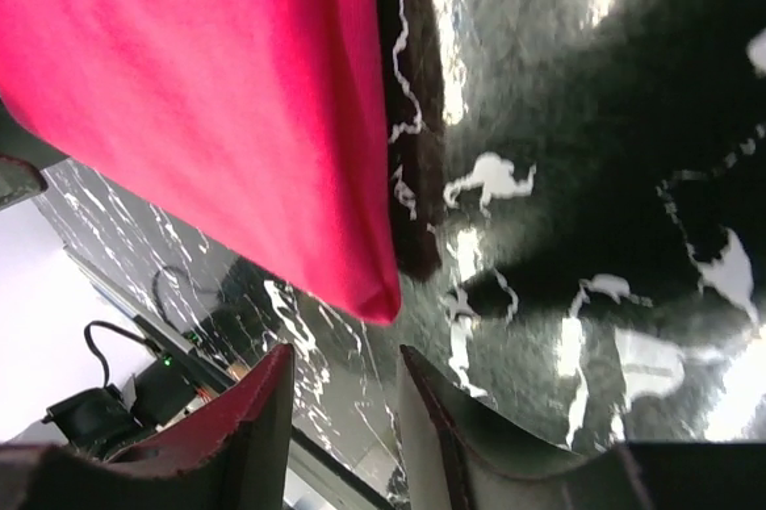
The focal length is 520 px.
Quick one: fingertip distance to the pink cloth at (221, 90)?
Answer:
About 7.7 cm
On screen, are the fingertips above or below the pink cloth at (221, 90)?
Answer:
Below
